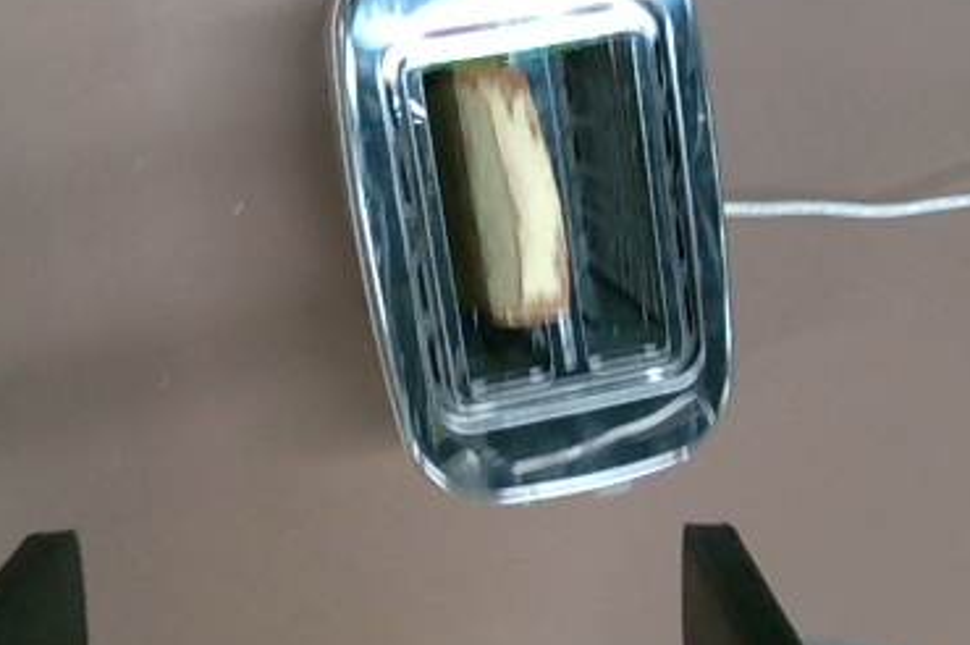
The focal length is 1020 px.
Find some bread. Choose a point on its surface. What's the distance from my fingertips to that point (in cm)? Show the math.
Where the fingertips would meet: at (385, 546), depth: about 16.4 cm
Bread: at (507, 226), depth: about 42.2 cm
Forward = object depth - fingertip depth = 42.2 - 16.4 = 25.8 cm
Right of the fingertips: about 3.4 cm
Down from the fingertips: about -3.9 cm
Distance = sqrt(forward^2 + right^2 + down^2) = sqrt(25.8^2 + 3.4^2 + (-3.9)^2) = 26.3 cm
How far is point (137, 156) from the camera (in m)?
0.57
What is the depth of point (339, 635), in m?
0.63
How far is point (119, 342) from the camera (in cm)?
58.4
